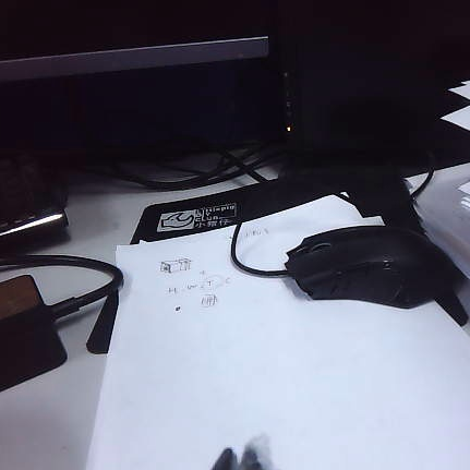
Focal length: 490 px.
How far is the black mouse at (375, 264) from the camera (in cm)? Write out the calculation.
Physical size ~ 12.4 cm
Edges: (288, 256), (457, 273)
Apparent size = sqrt((457 - 288)**2 + (273 - 256)**2) = 170 px
Depth = focal length * physical size / apparent size = 490 * 12.4 / 170 = 35.7 cm
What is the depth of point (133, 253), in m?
0.424
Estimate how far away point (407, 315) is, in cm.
33.8
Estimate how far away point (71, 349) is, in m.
0.328
